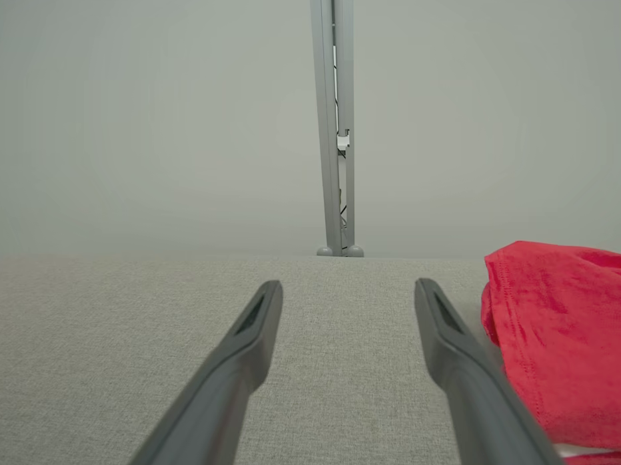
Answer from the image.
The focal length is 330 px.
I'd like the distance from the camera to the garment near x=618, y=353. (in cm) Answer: 19.1 centimeters
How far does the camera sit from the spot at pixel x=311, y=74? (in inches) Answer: 26.1 inches
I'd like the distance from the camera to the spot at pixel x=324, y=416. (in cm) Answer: 23.2 centimeters
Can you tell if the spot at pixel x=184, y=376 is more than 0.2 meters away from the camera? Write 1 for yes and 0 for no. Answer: 1
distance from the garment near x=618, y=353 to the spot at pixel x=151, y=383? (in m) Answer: 0.354 meters
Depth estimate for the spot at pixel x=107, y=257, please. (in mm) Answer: 552 millimeters
